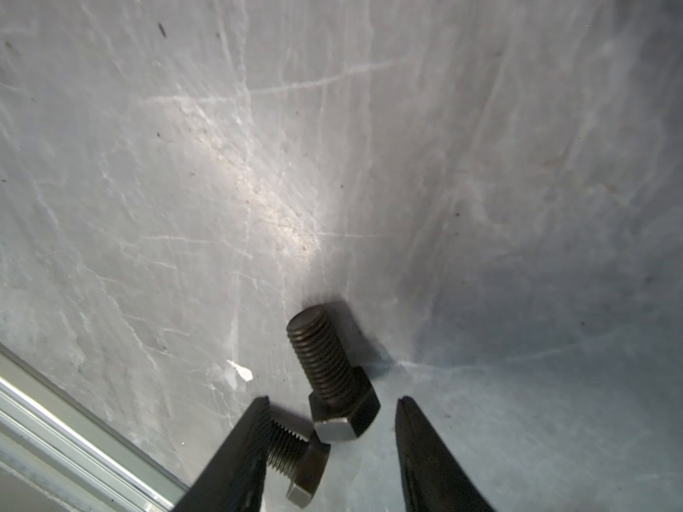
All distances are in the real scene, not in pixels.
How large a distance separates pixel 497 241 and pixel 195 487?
0.09 m

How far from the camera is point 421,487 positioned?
0.240 ft

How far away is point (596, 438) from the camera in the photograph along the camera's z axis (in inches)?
4.32

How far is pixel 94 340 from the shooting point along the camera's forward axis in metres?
0.14

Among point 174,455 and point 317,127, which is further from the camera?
point 174,455

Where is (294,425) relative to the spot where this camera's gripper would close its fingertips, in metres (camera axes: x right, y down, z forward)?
(-0.019, 0.029, 0.045)

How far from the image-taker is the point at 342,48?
0.227 ft

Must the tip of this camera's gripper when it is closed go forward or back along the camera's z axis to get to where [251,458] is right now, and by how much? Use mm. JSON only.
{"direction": "back", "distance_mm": 21}

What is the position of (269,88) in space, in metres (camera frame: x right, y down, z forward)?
(-0.019, -0.042, 0.076)

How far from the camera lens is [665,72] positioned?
62 mm

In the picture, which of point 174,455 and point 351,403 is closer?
point 351,403

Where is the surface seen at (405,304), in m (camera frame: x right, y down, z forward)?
(0.021, 0.015, 0.099)

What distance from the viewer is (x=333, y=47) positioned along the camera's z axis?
0.227 ft

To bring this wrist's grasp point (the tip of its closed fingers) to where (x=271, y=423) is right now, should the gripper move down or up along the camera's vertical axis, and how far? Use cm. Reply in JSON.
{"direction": "down", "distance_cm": 2.4}

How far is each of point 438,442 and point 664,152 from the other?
0.273 feet

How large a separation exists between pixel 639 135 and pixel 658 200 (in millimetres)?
17

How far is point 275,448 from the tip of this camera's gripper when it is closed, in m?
0.05

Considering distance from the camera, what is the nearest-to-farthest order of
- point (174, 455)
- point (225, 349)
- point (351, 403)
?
point (351, 403) < point (225, 349) < point (174, 455)

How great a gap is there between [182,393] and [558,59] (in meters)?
0.19

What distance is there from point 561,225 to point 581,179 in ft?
0.04

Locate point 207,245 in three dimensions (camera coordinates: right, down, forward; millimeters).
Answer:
(-49, -4, 103)

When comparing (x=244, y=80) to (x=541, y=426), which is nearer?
(x=244, y=80)

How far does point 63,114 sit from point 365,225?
0.341 feet

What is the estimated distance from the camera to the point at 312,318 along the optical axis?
9.7 cm

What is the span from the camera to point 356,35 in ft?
0.22

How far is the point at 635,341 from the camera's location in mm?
90

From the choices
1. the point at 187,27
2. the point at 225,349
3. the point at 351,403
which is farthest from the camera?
the point at 225,349
